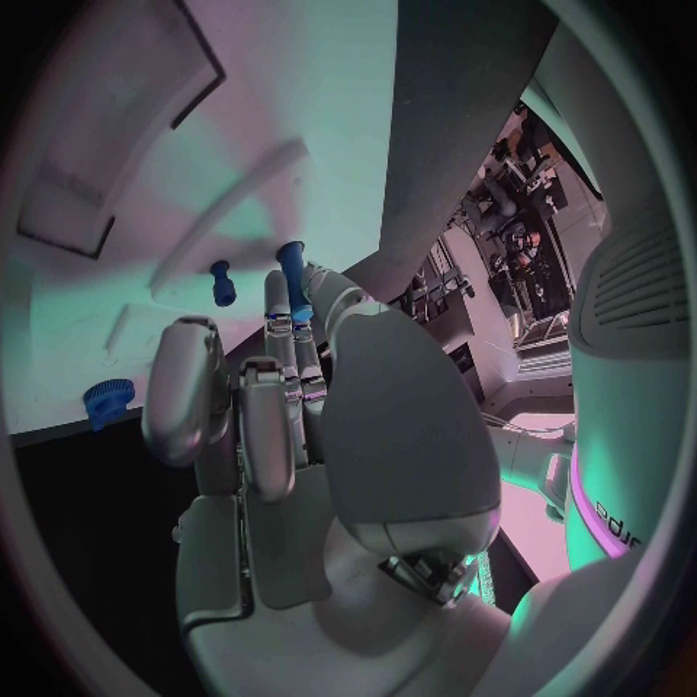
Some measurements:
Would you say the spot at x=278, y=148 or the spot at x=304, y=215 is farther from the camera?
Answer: Of the spot at x=278, y=148 and the spot at x=304, y=215, the one sitting further away is the spot at x=304, y=215.
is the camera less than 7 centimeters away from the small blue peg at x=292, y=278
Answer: No.
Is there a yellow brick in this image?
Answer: No.
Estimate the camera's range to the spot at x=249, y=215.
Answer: Measured from the camera, the spot at x=249, y=215 is 8 centimeters away.
